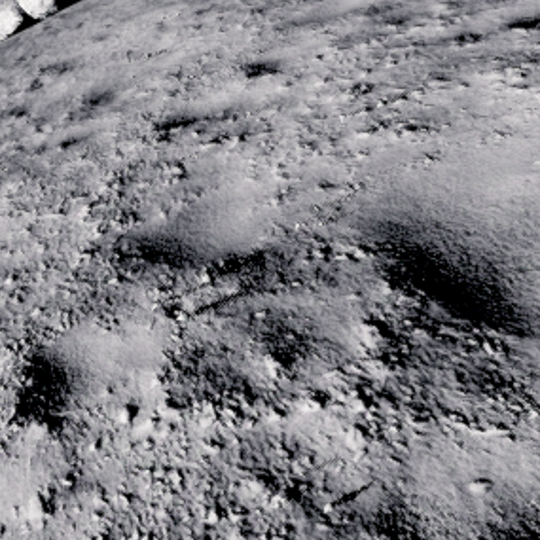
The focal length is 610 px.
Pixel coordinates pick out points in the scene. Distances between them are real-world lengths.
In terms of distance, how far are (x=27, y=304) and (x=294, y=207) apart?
1737 mm

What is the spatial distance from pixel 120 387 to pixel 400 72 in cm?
324

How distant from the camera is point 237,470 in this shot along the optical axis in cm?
213

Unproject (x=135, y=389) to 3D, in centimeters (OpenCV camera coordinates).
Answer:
(-62, 55, 268)

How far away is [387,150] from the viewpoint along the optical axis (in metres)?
3.84

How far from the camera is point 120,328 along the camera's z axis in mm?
3122

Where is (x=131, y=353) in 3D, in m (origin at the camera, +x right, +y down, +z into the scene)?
(-0.69, 0.42, 2.91)

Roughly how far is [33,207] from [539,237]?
3877mm

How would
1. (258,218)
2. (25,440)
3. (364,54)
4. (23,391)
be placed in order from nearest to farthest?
(25,440) < (23,391) < (258,218) < (364,54)

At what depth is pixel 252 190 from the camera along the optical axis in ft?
13.1

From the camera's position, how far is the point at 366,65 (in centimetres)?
514

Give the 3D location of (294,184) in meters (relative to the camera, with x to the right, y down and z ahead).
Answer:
(0.13, -0.49, 3.88)

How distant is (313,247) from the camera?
3.24 meters

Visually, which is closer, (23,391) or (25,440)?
(25,440)

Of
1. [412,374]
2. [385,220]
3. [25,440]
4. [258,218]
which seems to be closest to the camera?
[412,374]

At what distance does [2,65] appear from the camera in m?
12.5

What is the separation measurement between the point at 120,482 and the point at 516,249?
192 centimetres

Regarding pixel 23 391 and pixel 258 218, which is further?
pixel 258 218

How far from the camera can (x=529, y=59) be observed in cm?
422

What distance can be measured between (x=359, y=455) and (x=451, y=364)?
0.52 m

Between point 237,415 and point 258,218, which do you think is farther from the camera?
point 258,218

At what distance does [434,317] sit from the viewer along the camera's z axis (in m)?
2.54

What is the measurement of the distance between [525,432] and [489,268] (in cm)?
90
